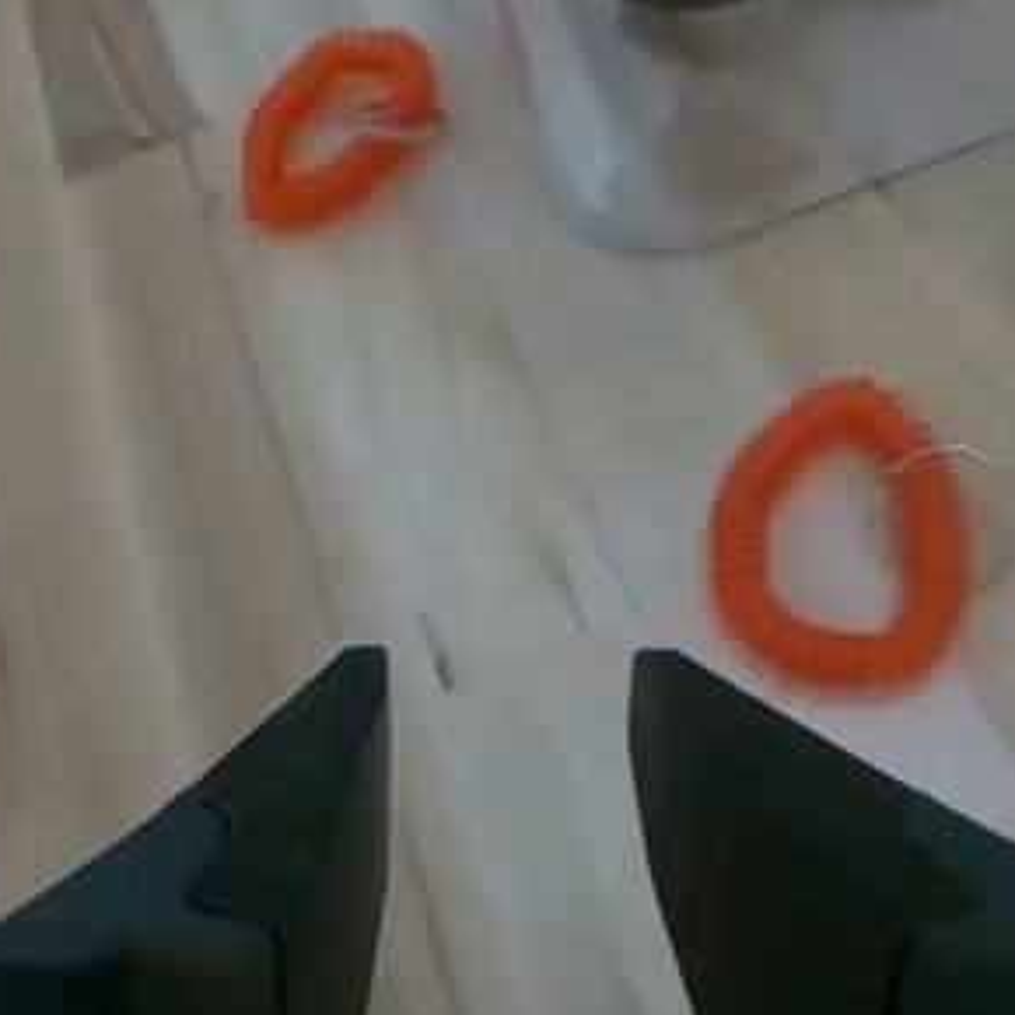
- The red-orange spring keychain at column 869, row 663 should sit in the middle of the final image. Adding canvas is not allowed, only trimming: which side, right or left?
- left
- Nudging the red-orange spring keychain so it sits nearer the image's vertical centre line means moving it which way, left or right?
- left
